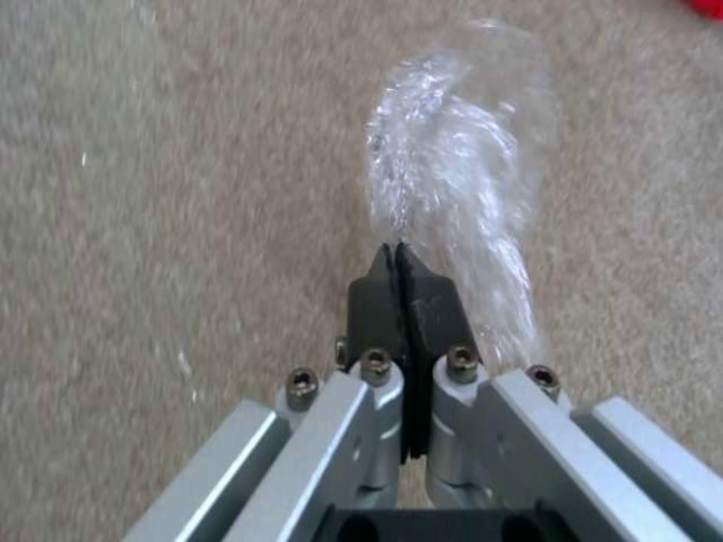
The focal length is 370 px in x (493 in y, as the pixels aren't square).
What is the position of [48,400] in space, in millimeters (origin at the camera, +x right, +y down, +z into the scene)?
(-117, 37, 135)

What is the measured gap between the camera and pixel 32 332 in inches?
5.27

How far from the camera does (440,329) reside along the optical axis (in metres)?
0.107

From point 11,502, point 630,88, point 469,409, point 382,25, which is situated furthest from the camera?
point 630,88

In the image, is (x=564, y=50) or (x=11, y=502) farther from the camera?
(x=564, y=50)

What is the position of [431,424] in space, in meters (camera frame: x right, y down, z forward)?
(0.019, 0.032, 0.101)

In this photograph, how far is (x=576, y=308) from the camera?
0.197 m

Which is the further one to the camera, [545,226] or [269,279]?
[545,226]

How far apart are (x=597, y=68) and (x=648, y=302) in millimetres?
111

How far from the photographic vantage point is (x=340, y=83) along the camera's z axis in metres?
0.178

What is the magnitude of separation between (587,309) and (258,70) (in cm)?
19.5

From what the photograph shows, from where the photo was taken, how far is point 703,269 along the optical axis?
23.4 centimetres

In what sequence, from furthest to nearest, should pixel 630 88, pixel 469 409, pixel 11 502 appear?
1. pixel 630 88
2. pixel 11 502
3. pixel 469 409

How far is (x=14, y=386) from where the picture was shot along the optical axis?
0.130m

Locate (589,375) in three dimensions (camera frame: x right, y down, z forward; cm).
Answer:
(12.1, 4.2, 19.5)

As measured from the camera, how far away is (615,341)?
20.3 cm

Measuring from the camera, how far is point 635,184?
0.735ft

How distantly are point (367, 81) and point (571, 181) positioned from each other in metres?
0.124

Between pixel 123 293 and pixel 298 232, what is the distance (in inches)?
2.85

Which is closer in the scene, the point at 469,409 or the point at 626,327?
the point at 469,409

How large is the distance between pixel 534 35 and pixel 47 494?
28.2 cm

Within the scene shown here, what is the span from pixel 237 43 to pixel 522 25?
0.523ft

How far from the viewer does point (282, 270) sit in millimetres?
159
